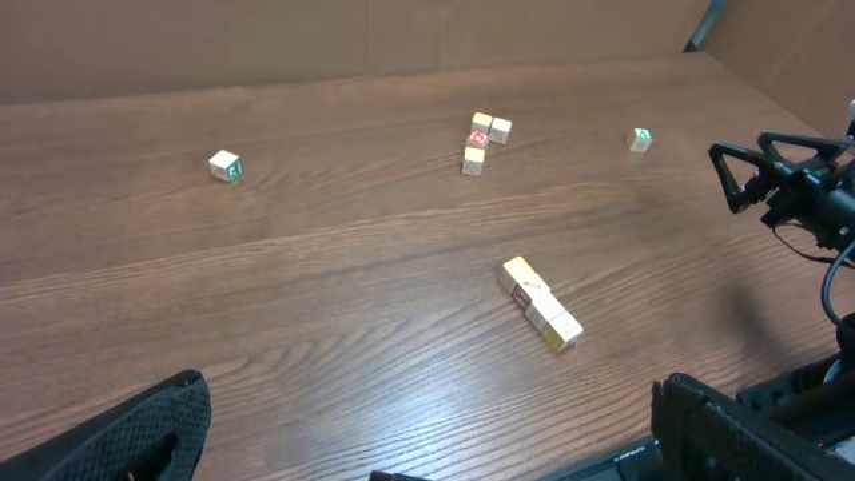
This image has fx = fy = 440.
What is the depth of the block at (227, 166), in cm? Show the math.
Real size ≈ 4.2 cm
Opposite edges: (215, 154), (237, 177)
Size in the image = sqrt((237 - 215)^2 + (177 - 154)^2) = 32 px
Depth = focal length * real size / size in the image = 440 * 4.2 / 32 = 57.8 cm
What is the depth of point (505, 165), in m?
0.72
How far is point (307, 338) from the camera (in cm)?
48.2
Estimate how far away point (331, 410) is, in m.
0.44
